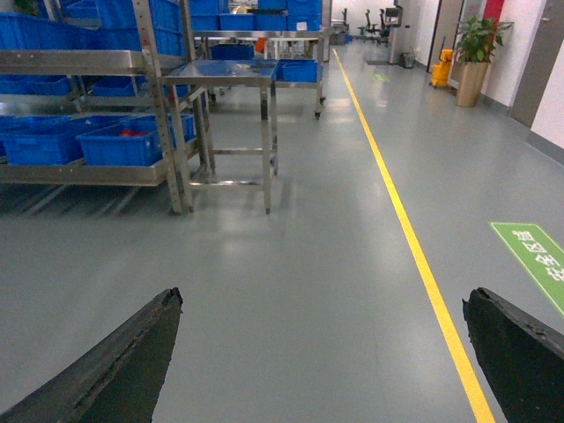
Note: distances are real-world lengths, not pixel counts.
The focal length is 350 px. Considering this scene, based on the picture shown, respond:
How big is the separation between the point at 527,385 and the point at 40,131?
8.550ft

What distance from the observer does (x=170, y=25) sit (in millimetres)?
2074

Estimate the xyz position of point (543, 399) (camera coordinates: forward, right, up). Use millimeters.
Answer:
(76, 54, -38)

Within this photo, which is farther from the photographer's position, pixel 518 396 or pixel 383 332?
pixel 383 332

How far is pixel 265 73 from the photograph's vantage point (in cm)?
179.6

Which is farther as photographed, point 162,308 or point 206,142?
point 206,142

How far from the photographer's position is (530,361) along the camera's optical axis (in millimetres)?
78

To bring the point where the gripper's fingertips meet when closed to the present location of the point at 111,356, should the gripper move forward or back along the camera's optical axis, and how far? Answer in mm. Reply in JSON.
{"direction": "back", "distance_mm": 31}

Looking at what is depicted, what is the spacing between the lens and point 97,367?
0.068 metres

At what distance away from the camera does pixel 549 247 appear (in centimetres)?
184.9

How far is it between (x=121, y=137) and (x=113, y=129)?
417 millimetres

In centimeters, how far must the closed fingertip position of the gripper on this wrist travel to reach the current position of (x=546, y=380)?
5.4

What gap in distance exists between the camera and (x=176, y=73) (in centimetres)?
183.1

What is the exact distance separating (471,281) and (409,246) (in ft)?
1.136

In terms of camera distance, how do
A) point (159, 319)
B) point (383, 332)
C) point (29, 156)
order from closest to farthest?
1. point (159, 319)
2. point (383, 332)
3. point (29, 156)

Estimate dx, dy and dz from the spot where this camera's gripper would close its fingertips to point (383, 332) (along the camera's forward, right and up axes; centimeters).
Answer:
(124.9, 35.4, -41.0)

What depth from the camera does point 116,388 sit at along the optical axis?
6.8 centimetres

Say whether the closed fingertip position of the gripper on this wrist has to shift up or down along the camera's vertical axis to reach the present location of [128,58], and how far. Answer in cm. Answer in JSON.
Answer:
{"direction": "up", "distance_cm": 72.3}

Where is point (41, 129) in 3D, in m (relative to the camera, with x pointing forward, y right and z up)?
(2.127, -1.486, 0.546)

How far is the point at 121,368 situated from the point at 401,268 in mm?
1723

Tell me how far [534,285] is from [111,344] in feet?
6.296

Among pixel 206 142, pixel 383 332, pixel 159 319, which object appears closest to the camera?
pixel 159 319

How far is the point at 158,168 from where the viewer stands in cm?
186.6

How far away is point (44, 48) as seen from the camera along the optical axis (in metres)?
1.716

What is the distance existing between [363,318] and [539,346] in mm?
1407

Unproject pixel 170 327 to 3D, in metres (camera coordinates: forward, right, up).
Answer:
(0.091, -0.030, -0.028)
